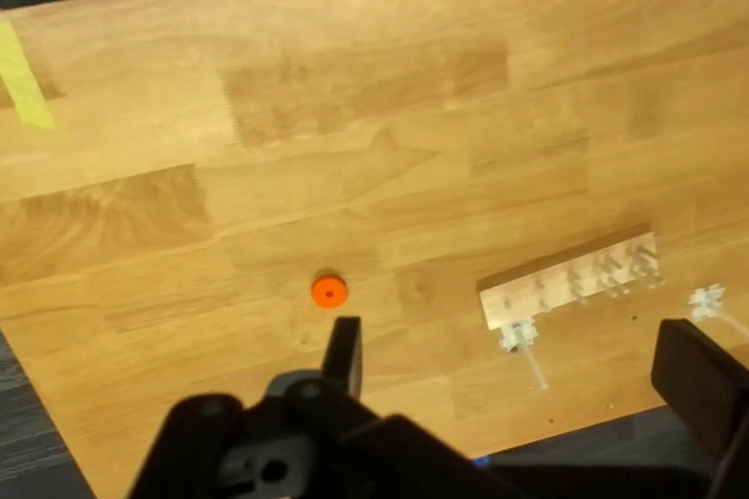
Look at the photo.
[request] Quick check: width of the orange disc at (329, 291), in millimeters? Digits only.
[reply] 41
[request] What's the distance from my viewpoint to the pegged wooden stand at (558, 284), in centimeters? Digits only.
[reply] 63.5
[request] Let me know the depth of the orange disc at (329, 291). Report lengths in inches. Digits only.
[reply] 23.0
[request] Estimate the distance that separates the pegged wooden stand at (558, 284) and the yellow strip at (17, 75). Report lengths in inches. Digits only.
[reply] 22.1
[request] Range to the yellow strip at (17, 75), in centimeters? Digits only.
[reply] 46.4
